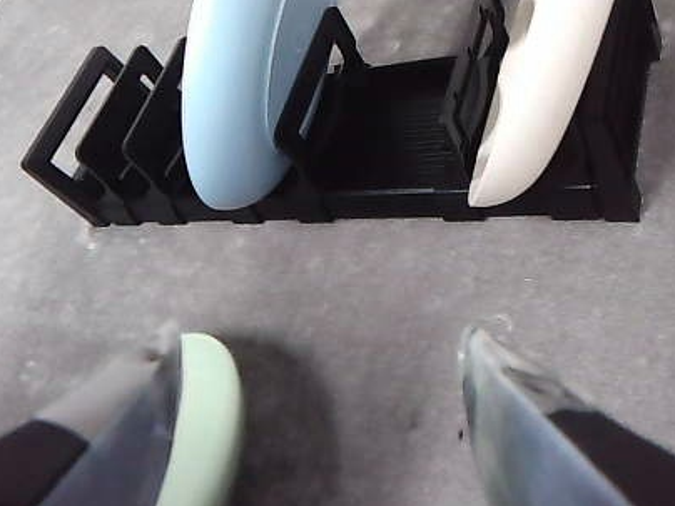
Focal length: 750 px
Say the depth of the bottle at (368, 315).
I don't see any bottle in this image.
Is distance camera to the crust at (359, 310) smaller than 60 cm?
I don't see any crust in this image.
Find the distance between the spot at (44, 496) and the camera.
8 cm
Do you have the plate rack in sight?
yes
